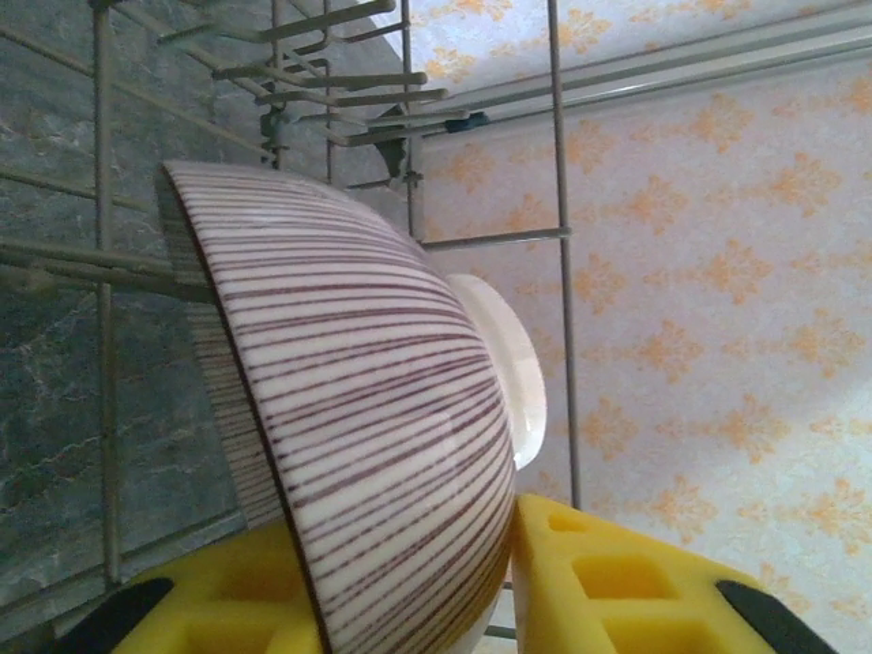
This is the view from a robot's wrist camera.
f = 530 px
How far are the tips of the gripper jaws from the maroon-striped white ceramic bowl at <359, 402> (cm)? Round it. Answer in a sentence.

The separation between the fingertips and the maroon-striped white ceramic bowl at <359, 402> measures 4 cm.

